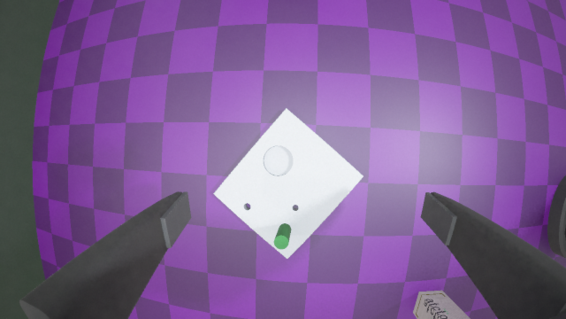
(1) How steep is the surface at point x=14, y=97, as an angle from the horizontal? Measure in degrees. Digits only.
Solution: 90
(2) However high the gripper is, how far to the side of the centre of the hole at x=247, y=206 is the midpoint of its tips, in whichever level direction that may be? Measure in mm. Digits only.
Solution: 42
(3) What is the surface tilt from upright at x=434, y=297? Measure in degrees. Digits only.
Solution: 0
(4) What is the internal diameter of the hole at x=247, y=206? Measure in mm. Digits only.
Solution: 5
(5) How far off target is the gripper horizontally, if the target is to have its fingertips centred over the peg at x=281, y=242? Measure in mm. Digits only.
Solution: 31
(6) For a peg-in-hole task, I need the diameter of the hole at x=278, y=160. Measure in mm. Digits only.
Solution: 20
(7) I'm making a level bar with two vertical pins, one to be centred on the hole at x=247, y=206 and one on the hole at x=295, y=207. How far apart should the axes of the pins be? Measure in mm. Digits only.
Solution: 32
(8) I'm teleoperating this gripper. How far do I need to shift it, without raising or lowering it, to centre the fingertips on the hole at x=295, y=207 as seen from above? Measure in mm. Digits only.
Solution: 14
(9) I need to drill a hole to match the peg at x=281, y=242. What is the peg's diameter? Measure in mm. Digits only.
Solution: 9
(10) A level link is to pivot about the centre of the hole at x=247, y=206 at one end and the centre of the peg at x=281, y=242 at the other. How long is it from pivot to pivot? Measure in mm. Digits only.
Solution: 30
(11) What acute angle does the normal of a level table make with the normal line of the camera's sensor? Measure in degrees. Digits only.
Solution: 5
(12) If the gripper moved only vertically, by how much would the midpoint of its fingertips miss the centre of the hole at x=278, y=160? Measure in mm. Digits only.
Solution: 28
